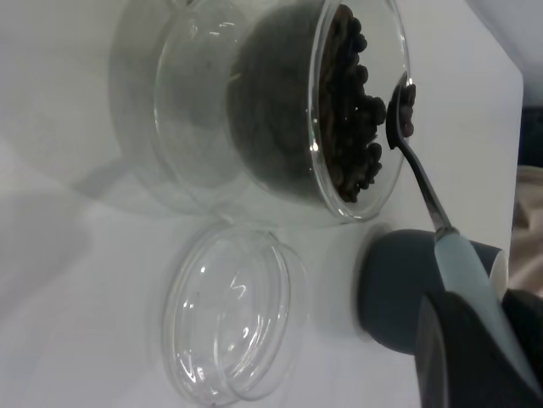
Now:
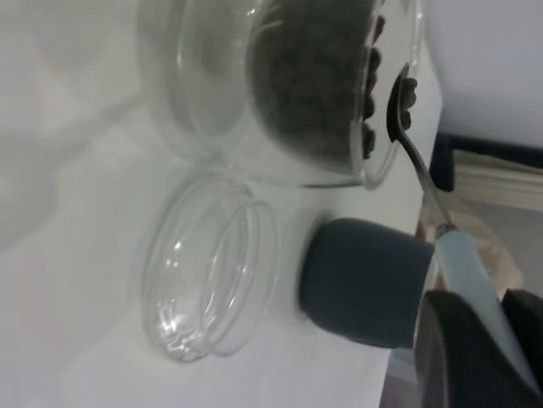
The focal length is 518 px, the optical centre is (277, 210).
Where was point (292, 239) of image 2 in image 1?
[338, 262]
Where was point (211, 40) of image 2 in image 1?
[193, 95]
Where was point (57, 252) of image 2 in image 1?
[55, 329]
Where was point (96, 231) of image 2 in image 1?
[96, 302]
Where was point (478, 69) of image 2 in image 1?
out of view
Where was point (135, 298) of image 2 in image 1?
[154, 356]
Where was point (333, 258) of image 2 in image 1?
[387, 275]
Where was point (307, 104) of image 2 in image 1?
[272, 150]
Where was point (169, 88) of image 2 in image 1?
[153, 152]
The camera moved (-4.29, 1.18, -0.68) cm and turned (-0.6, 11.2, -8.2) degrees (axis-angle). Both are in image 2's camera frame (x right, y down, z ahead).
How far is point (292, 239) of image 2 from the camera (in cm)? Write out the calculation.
Same point in image 1: (338, 262)
Lens distortion: small
Without the rotation = (338, 262) rotated by (0.6, -11.2, 8.2) degrees = (229, 257)
Parallax in x = 229 − 292 = -63 px
Pixels from centre = 229 − 277 = -48 px
Depth = (focal length × move right − pixels from centre × move ahead) ÷ parallax = (518 × (-4.29) − (-48) × (-0.68)) ÷ (-63) = (-2222.22 − 32.64) ÷ (-63) = -2254.86 ÷ (-63) = 35.8 cm
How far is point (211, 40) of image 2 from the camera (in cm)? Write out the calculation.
Same point in image 1: (193, 95)
Lens distortion: small
Without the rotation = (193, 95) rotated by (0.6, -11.2, 8.2) degrees = (103, 65)
Parallax in x = 103 − 211 = -108 px
Pixels from centre = 103 − 277 = -174 px
Depth = (focal length × move right − pixels from centre × move ahead) ÷ parallax = (518 × (-4.29) − (-174) × (-0.68)) ÷ (-108) = (-2222.22 − 118.32) ÷ (-108) = -2340.54 ÷ (-108) = 21.7 cm
